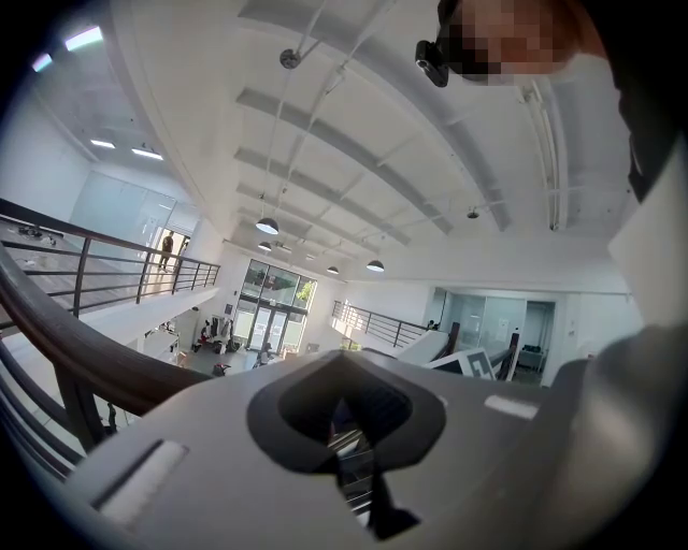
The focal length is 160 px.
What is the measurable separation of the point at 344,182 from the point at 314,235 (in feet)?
9.57

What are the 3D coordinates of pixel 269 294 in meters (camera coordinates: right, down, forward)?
(-3.103, 0.814, 6.702)

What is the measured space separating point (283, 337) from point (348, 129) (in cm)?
762.7

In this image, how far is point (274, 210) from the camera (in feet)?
15.72

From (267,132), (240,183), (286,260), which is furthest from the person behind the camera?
(286,260)

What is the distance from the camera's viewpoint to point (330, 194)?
3656 mm

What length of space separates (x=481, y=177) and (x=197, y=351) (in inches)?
354.60

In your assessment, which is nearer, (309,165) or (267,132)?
(267,132)

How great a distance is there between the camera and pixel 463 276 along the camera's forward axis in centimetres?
329.4

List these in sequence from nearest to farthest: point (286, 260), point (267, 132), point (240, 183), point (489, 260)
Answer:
point (267, 132) < point (489, 260) < point (240, 183) < point (286, 260)

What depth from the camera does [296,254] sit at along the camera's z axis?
6643 millimetres

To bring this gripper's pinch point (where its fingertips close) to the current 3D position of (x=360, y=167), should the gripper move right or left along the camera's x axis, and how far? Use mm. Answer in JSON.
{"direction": "right", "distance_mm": 331}

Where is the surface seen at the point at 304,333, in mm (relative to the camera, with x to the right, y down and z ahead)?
(-1661, 2630, 7133)

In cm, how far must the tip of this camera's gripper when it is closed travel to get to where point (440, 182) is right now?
342.5

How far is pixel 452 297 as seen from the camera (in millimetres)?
4669

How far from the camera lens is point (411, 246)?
4.71 meters

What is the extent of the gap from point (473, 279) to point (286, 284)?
261.89 inches

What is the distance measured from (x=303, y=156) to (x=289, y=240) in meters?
4.06

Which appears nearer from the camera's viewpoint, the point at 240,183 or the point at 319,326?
the point at 240,183

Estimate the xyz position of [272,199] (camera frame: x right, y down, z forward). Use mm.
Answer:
(-1968, -2210, 4239)

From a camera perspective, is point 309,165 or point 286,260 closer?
point 309,165

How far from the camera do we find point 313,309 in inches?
286.86

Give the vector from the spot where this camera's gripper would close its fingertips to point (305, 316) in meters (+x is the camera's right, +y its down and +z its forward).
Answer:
(-1.644, 1.818, 7.240)

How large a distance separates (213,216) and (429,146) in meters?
4.81

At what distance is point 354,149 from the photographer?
234.1 cm

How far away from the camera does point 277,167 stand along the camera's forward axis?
10.031 feet

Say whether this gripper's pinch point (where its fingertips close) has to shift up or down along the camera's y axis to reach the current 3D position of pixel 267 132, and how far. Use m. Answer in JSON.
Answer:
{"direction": "up", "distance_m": 2.659}
